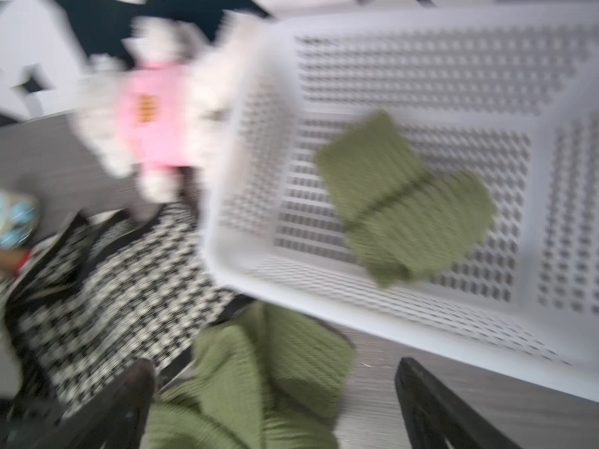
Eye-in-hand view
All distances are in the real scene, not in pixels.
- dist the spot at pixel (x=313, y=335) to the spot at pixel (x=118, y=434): 25.9 cm.
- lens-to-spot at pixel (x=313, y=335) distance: 30.8 cm.
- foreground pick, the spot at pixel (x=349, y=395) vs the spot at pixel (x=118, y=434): The spot at pixel (x=118, y=434).
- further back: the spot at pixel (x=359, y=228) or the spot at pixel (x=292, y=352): The spot at pixel (x=292, y=352).
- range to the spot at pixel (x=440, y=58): 25.7 cm.
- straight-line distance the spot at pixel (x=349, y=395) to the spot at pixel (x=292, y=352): 7.6 cm.
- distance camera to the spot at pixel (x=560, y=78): 24.8 cm.
